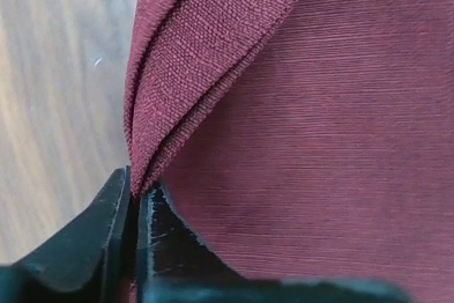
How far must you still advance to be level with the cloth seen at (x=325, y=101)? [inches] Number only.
0.7

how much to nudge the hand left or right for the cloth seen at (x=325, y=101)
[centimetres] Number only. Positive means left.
-6.0

